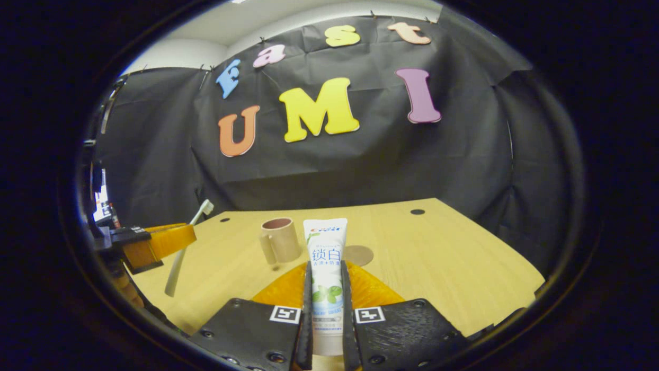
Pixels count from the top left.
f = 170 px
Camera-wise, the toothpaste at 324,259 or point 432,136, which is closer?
toothpaste at 324,259
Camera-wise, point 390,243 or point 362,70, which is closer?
point 390,243
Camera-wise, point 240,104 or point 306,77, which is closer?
point 306,77
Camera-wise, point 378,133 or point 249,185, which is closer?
point 378,133
